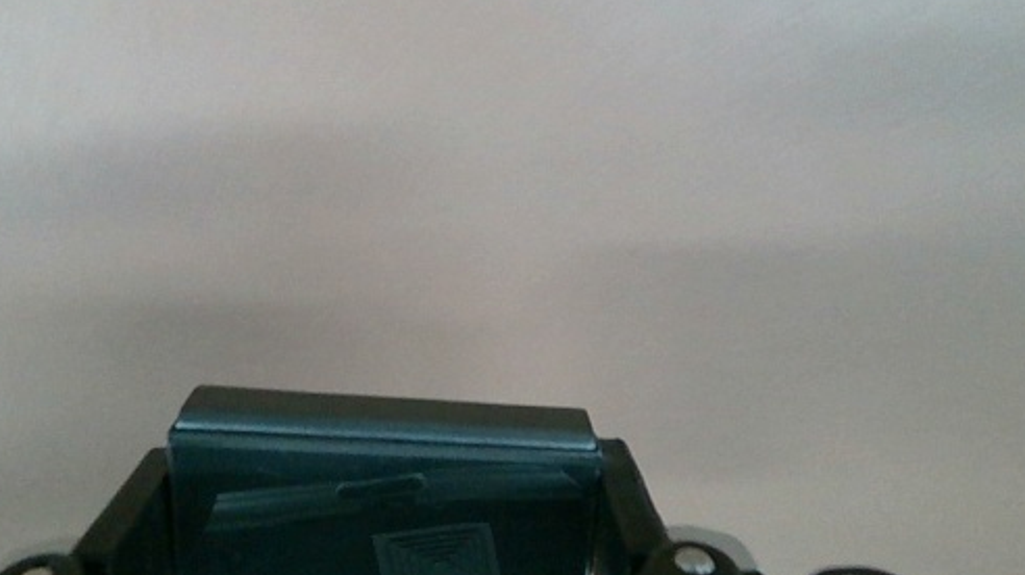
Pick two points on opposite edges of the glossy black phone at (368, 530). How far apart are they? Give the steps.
Physical span ≈ 7.1 cm
Edge pixels: (176, 530), (592, 530)
Apparent span = 592 − 176 = 416 px
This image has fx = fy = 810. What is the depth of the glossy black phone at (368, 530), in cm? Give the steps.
Distance = focal length × physical span / apparent span = 810 × 7.1 / 416 = 13.8 cm
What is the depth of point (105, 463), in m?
0.309
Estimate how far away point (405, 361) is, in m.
0.297
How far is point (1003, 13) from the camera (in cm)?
27.0
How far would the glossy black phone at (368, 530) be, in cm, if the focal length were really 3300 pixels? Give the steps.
Distance = focal length × physical span / apparent span = 3300 × 7.1 / 416 = 56.3 cm
